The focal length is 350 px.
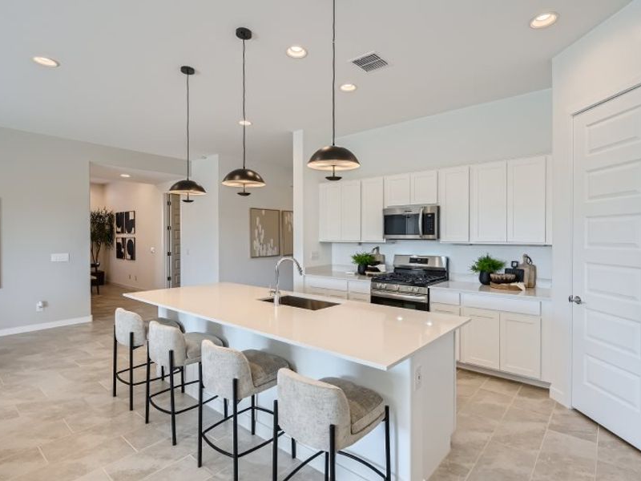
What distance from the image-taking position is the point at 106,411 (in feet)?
9.99

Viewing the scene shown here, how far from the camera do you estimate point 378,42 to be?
2.78 meters

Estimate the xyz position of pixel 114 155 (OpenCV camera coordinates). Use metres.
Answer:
(-3.57, -1.49, 6.35)

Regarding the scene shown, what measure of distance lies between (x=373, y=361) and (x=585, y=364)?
2164 millimetres

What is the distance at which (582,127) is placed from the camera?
2614 millimetres

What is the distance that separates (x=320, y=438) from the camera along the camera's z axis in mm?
1590

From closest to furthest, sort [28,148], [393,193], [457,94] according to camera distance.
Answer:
[457,94]
[393,193]
[28,148]

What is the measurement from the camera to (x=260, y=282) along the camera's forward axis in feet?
24.7

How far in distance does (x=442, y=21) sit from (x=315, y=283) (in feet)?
11.2

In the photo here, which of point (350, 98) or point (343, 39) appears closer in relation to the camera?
point (343, 39)

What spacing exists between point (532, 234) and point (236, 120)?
12.7 feet

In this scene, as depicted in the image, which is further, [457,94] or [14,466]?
[457,94]

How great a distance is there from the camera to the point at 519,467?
6.97ft

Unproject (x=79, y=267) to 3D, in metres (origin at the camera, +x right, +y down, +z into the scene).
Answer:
(-3.95, 0.44, 6.05)

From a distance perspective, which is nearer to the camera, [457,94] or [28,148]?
[457,94]

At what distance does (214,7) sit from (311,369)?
99.5 inches

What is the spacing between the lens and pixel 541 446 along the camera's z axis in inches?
91.3

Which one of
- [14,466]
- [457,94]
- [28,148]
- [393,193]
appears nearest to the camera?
[14,466]

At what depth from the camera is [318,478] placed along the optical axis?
2112 mm

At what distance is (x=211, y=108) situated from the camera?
4.37 metres

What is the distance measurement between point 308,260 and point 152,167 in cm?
382

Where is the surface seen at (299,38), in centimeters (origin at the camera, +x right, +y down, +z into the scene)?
(-16, -159, 277)

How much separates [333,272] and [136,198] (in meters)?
6.46
